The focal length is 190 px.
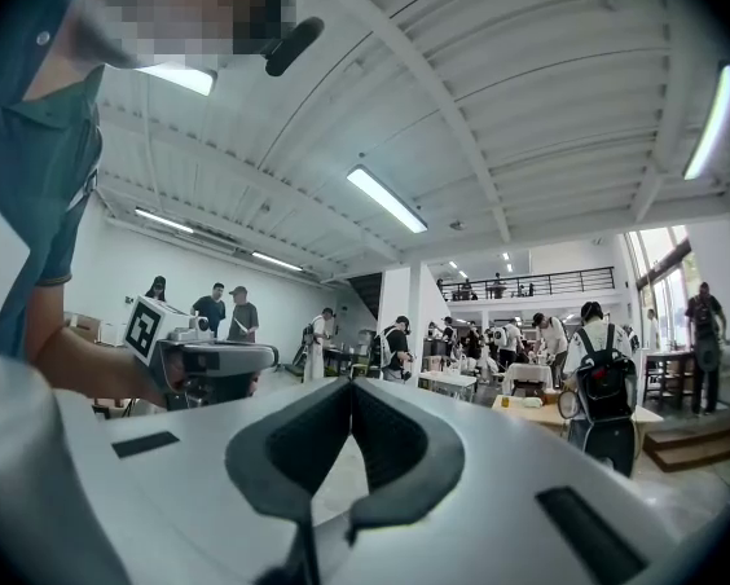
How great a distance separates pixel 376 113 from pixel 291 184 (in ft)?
4.26

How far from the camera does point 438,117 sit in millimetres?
1110

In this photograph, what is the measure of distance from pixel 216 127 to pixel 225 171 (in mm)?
481

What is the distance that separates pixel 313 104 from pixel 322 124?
198 mm

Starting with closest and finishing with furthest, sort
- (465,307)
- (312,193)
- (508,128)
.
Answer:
(508,128)
(312,193)
(465,307)

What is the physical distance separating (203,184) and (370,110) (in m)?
2.36

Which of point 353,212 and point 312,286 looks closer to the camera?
point 353,212

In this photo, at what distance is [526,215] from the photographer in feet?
6.53

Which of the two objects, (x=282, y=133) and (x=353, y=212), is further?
(x=353, y=212)

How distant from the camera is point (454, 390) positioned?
2274mm

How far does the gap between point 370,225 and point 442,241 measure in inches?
47.07

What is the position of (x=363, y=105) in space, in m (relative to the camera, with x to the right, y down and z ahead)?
(0.004, -1.363, 1.089)

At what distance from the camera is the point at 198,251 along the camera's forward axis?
3297 millimetres

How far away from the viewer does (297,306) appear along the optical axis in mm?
4638

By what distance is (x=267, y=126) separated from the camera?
1.24m

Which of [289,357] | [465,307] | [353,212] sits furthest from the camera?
[465,307]

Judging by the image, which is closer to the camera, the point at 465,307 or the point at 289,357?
the point at 289,357

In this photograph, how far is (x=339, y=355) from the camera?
12.414 feet

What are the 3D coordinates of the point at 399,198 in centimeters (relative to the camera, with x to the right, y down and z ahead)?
(33.6, -89.7, 175.2)

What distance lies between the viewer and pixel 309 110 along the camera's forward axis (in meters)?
1.13

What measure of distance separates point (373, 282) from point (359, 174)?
10.402 ft

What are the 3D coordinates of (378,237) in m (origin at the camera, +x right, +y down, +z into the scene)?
(0.229, -0.908, 3.153)

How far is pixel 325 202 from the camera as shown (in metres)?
2.35
